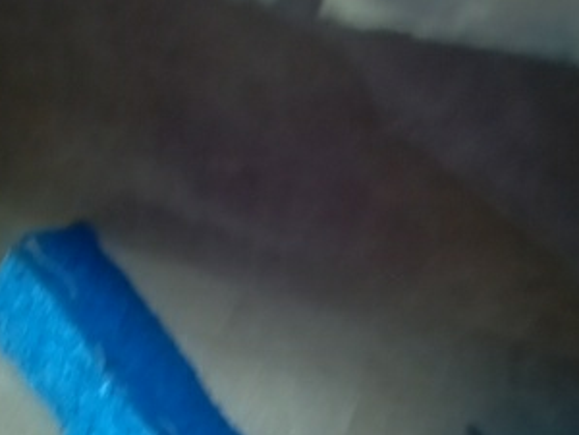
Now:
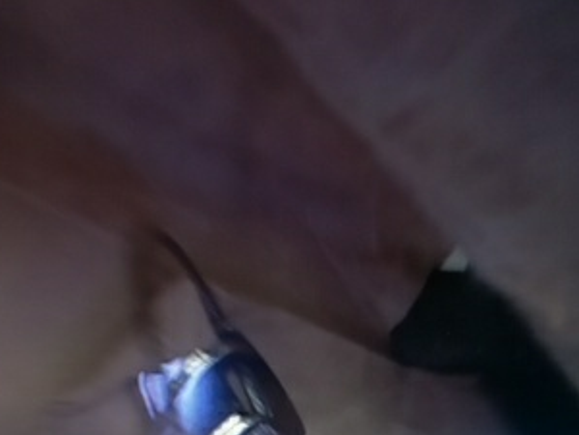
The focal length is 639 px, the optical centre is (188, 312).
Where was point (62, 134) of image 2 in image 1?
[366, 338]
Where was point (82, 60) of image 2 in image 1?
[376, 285]
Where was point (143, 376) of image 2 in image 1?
out of view
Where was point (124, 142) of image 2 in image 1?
[412, 338]
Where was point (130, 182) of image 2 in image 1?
[419, 368]
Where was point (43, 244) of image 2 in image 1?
[360, 421]
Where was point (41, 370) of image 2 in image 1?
out of view
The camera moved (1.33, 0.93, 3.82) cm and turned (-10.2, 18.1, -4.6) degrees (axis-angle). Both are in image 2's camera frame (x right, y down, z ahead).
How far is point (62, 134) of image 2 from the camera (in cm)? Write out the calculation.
Match in image 1: (366, 338)
Lens distortion: small
Without the rotation = (366, 338) rotated by (10.2, -18.1, 4.6) degrees = (162, 230)
Shift in x = 162 - 62 = 100 px
Pixels from centre = 162 - 188 = -26 px
Depth = (focal length · move right - pixels from centre · move ahead) / shift = (639 · 1.33 - (-26) · 3.82) / 100 = (849.87 - (-99.32)) / 100 = 949.19 / 100 = 9.5 cm
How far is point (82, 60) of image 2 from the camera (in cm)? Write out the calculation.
Match in image 1: (376, 285)
Lens distortion: small
Without the rotation = (376, 285) rotated by (10.2, -18.1, 4.6) degrees = (176, 179)
Shift in y = 179 - 60 = 119 px
Pixels from centre = 179 - 312 = -133 px
Depth = (focal length · move down - pixels from centre · move ahead) / shift = (639 · 0.93 - (-133) · 3.82) / 119 = (594.27 - (-508.06)) / 119 = 1102.33 / 119 = 9.3 cm
